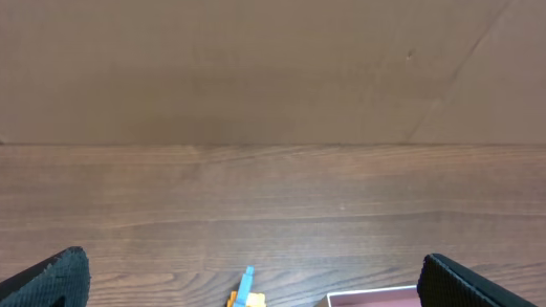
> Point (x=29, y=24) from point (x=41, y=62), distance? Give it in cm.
6.7
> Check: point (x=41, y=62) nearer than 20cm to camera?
no
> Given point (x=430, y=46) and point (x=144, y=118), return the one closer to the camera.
point (x=430, y=46)
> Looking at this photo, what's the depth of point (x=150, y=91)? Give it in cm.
55.0
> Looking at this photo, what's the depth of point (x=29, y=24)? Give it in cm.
42.7
